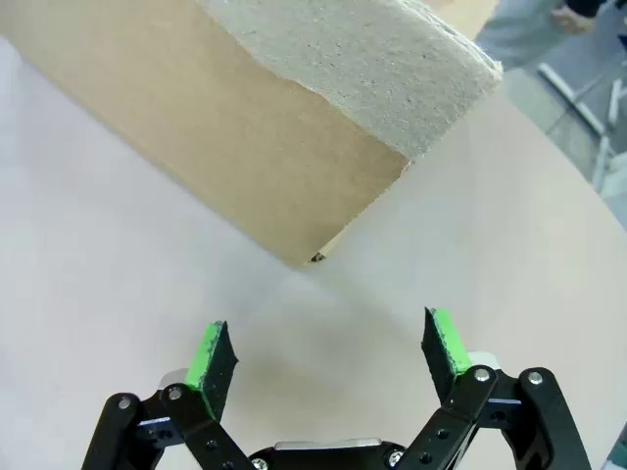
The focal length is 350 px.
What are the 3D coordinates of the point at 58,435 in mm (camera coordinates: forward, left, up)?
(213, 216, -163)

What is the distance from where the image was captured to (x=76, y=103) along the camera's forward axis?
0.244 meters

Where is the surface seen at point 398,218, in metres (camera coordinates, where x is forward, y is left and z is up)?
(0.267, -0.064, 0.018)

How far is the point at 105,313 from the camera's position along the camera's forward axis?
0.762ft

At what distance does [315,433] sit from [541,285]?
9.11 inches

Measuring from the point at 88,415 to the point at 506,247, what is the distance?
0.374 meters

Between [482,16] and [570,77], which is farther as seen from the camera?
[570,77]

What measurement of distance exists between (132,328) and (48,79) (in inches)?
9.49

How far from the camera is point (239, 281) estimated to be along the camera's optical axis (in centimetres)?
24.7

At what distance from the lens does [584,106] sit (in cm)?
132.8

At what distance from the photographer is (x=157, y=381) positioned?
231 mm

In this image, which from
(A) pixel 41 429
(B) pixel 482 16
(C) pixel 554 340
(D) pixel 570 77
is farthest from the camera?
(D) pixel 570 77

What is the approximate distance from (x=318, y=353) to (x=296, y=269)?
0.063m

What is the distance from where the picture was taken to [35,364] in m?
0.218

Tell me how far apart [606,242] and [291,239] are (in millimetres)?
339

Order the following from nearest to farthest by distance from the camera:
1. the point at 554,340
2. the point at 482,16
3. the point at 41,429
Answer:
the point at 482,16 → the point at 41,429 → the point at 554,340

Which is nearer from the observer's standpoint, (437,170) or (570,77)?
(437,170)

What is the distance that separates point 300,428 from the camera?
9.43 inches

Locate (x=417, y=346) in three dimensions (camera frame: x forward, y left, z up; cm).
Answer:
(25.7, -7.9, -7.9)

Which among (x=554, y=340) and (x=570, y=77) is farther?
(x=570, y=77)

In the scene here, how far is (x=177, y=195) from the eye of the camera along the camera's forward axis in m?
0.249

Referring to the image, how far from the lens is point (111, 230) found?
240 mm

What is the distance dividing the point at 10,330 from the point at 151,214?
0.560 feet
